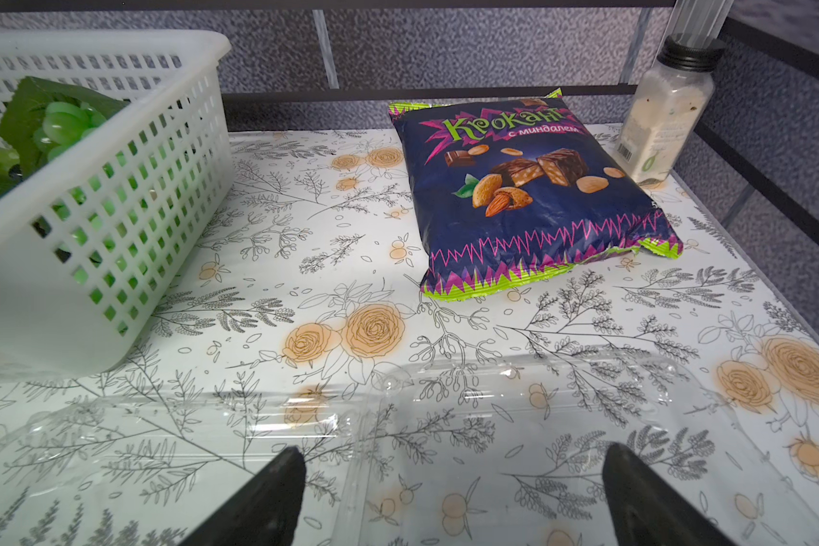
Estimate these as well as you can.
Question: Tell me the along-axis distance from the gripper's tips to the basket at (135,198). (in millimetres) Return JSON.
Answer: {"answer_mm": 117}

Question: Does reaching the basket mean moving the hand left or right? Return JSON.
Answer: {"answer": "left"}

